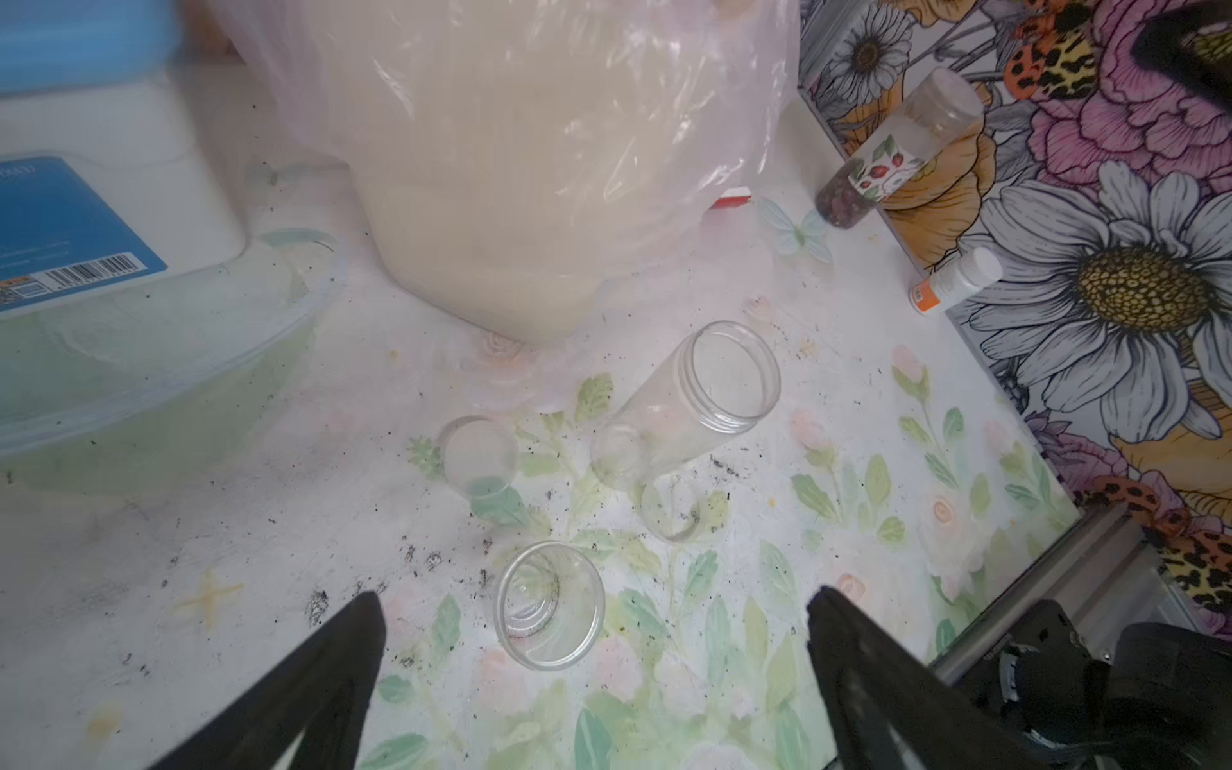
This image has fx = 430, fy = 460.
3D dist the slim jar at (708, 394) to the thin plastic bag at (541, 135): 13 cm.
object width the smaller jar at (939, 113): 6 cm.
